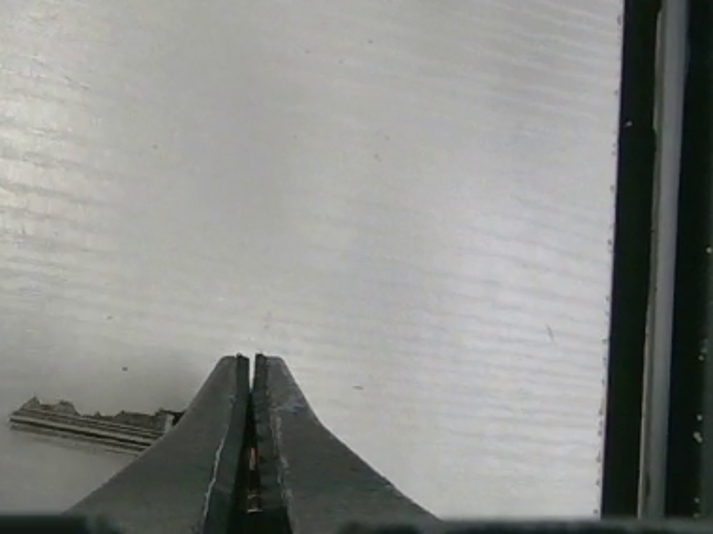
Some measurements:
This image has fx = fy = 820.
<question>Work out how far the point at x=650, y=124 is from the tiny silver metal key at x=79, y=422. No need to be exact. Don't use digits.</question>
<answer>eighteen centimetres</answer>
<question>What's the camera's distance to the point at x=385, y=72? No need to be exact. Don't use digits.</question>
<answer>nineteen centimetres</answer>
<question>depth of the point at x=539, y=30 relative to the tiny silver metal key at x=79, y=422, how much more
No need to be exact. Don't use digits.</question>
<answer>six centimetres</answer>
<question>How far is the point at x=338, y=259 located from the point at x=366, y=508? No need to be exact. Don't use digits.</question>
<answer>eleven centimetres</answer>
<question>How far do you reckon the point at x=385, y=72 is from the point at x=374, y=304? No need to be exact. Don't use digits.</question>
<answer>six centimetres</answer>
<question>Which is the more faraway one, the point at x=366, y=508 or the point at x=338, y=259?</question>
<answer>the point at x=338, y=259</answer>
